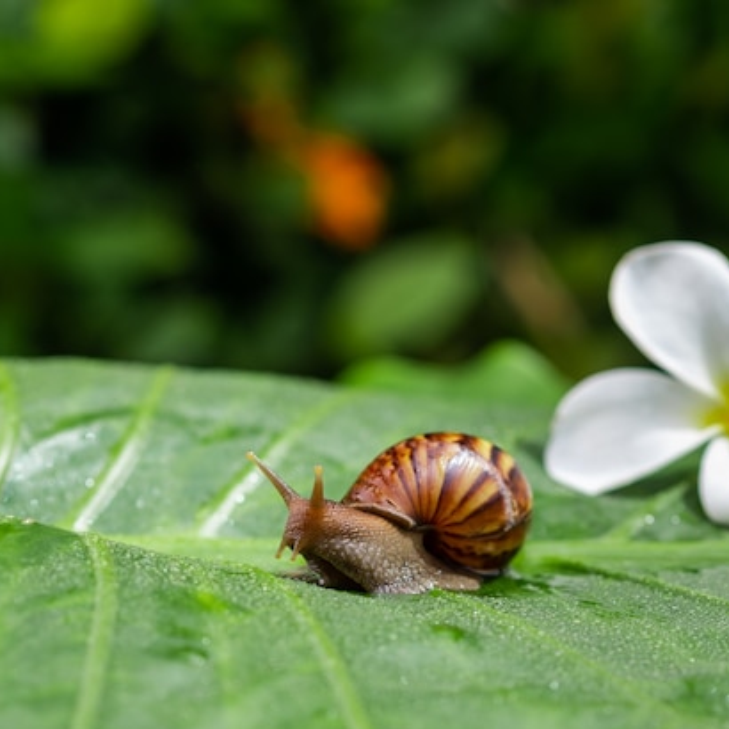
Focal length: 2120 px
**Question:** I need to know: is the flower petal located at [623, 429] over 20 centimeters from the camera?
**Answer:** yes

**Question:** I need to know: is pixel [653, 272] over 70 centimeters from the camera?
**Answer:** no

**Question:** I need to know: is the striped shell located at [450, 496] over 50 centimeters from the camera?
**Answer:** no

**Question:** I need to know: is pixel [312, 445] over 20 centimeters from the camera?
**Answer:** yes

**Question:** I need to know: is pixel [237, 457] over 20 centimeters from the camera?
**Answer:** yes

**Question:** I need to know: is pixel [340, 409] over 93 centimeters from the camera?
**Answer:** no

